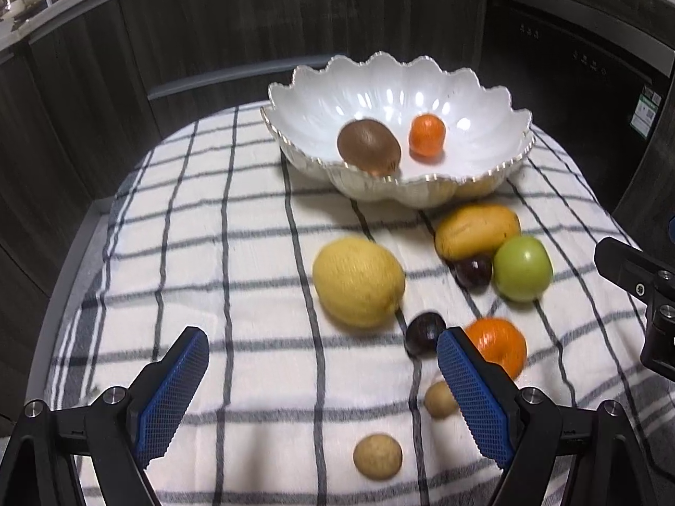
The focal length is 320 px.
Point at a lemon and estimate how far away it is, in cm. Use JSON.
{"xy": [358, 288], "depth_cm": 18.1}
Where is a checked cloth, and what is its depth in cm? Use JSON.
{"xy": [223, 254], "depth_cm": 26.1}
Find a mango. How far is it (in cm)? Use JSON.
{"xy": [476, 231], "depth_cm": 22.6}
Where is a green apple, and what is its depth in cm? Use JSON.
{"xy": [522, 268], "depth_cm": 19.1}
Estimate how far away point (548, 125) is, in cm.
57.4
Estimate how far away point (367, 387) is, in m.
0.18
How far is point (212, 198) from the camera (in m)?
0.31
